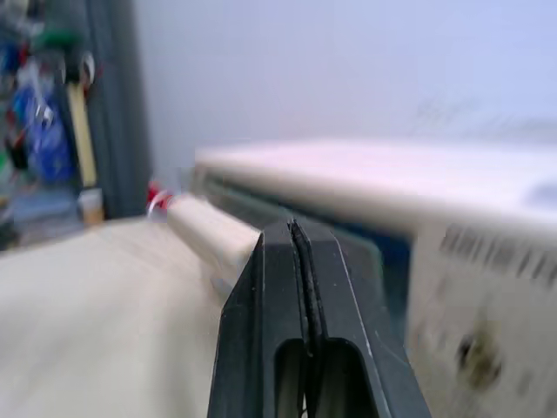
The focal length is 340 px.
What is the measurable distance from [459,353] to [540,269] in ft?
0.177

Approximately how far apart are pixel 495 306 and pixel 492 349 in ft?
0.061

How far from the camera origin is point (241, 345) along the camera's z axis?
0.192 feet

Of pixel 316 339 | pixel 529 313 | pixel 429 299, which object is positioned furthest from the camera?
pixel 429 299

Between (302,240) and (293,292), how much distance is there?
0.017 metres

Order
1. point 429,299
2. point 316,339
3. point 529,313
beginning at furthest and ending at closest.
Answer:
point 429,299
point 529,313
point 316,339

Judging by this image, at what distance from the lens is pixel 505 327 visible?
0.126 metres

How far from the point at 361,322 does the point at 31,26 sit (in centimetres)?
139.1

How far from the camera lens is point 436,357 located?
0.508ft

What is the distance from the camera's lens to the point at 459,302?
0.140m

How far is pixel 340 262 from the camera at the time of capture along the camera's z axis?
7.1cm

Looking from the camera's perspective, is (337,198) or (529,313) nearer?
(529,313)

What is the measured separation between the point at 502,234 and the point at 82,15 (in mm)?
1221

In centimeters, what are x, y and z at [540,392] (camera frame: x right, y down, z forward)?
(9.4, 6.5, 11.9)

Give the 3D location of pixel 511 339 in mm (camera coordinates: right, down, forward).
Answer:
(87, 49, 125)

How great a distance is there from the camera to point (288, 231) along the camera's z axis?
84mm

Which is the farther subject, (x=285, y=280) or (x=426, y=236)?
(x=426, y=236)

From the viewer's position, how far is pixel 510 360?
0.415 feet

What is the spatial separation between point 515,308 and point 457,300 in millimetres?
23

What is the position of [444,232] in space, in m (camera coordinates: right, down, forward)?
(0.070, 0.011, 0.141)

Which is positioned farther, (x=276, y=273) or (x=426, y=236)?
(x=426, y=236)

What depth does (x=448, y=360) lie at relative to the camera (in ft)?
0.491

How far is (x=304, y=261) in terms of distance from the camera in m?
0.073
